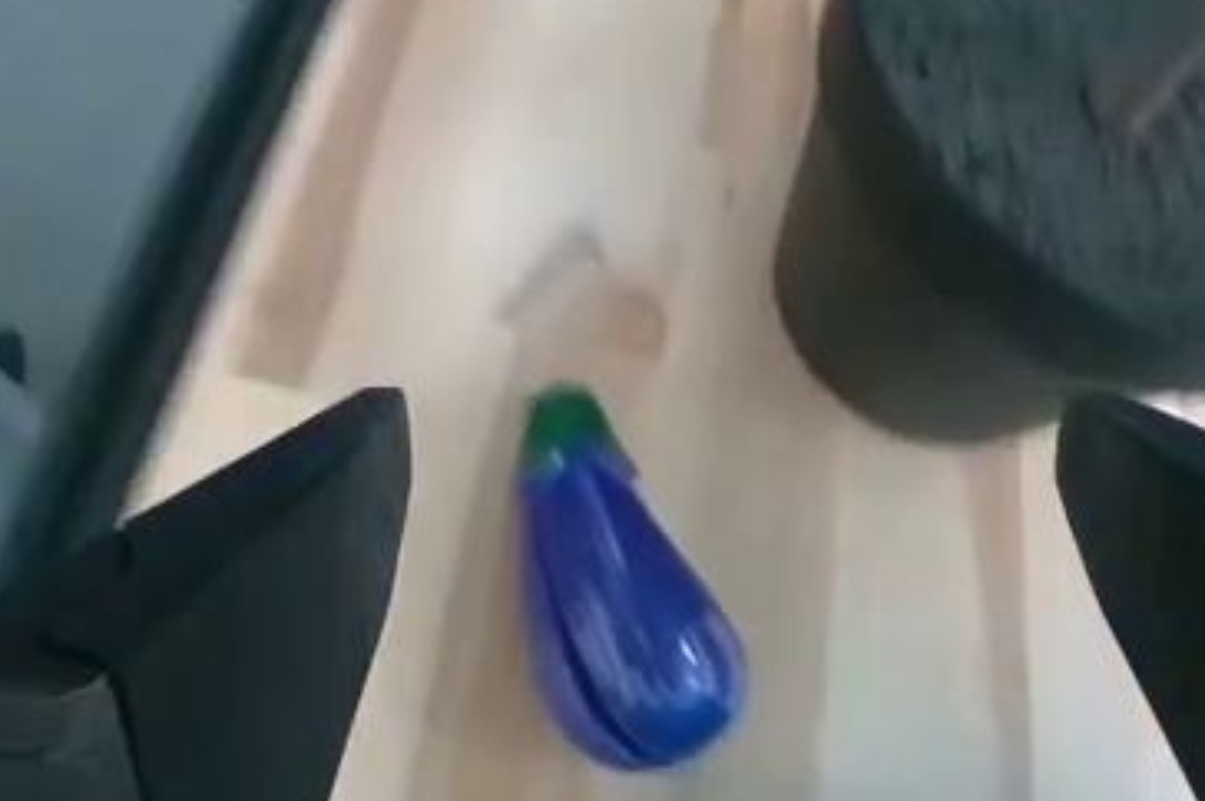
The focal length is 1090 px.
The dark plant pot at <1117, 193>, as compared with the purple toy eggplant at <620, 604>, is found further to the right in the image.
In image terms, the vertical direction the dark plant pot at <1117, 193> must move to reach the purple toy eggplant at <620, 604> is down.
